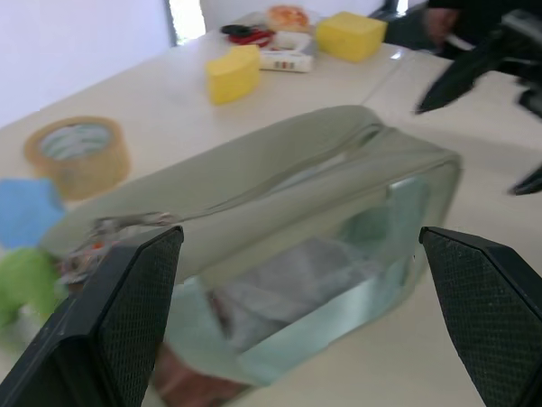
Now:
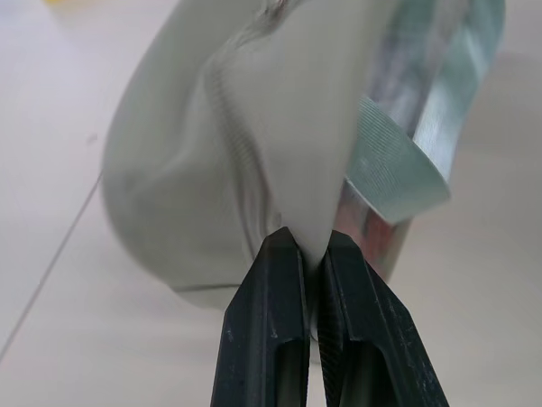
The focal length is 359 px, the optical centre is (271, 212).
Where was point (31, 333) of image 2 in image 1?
hidden
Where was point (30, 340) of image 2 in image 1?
hidden
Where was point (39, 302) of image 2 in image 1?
hidden
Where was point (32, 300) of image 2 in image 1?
hidden
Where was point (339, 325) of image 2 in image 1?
on the gripper
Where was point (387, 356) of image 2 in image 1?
on the gripper
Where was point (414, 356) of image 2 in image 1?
on the gripper
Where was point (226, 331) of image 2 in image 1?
on the gripper
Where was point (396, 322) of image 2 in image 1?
on the gripper
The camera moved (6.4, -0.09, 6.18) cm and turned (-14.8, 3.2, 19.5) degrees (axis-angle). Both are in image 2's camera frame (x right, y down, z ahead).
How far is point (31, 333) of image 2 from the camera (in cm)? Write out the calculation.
Same point in image 1: hidden, so can't triangulate
Depth by eye ≈ 23.1 cm
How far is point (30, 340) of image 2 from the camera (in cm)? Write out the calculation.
Same point in image 1: hidden, so can't triangulate
Depth by eye ≈ 22.9 cm
